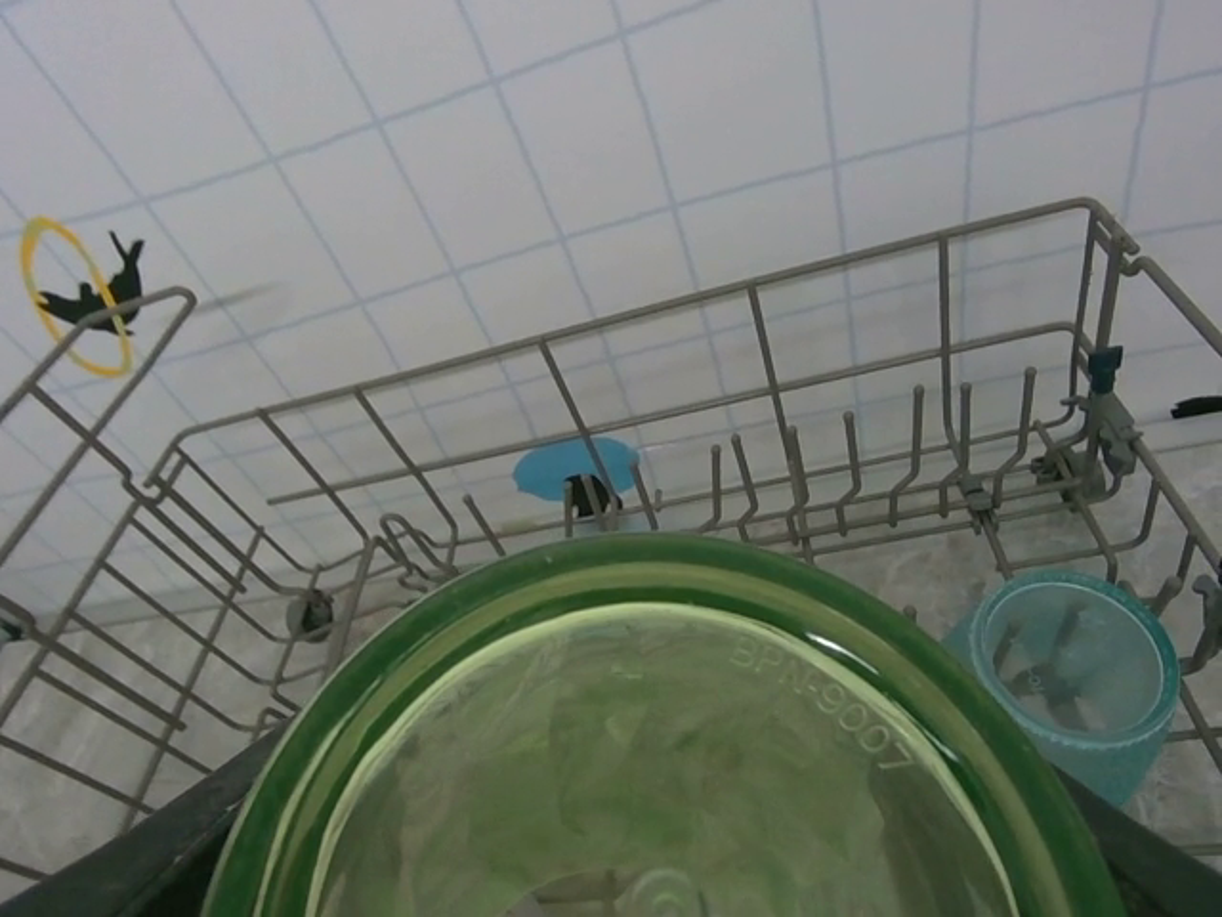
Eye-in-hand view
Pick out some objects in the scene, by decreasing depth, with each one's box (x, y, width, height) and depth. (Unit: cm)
- gray dish rack: [0, 199, 1222, 636]; 59.6 cm
- teal plastic cup: [943, 571, 237, 235]; 21.3 cm

